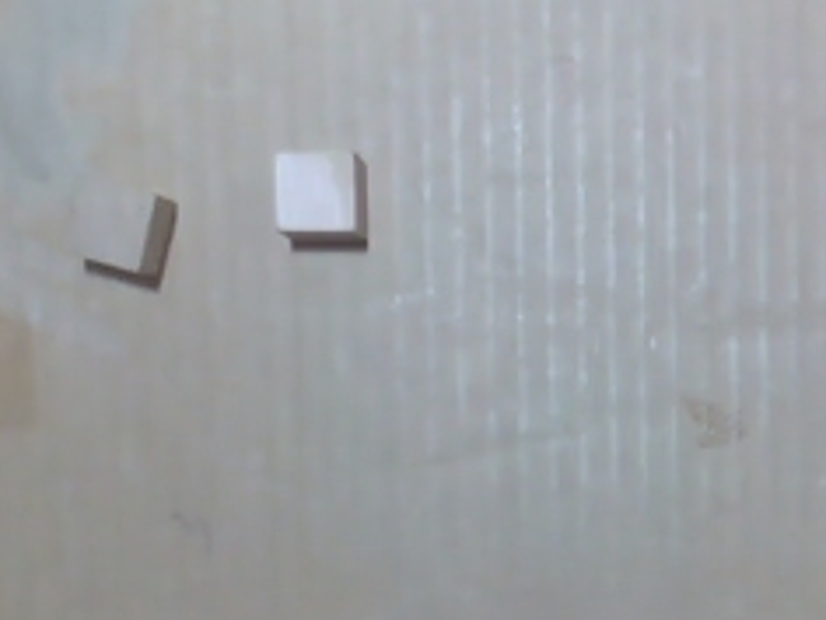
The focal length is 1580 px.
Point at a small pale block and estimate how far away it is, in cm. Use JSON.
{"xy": [320, 176], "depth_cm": 39.2}
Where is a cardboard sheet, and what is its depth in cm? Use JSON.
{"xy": [722, 485], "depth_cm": 41.4}
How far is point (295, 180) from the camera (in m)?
0.391
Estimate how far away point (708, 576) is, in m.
0.415
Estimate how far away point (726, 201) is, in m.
0.414
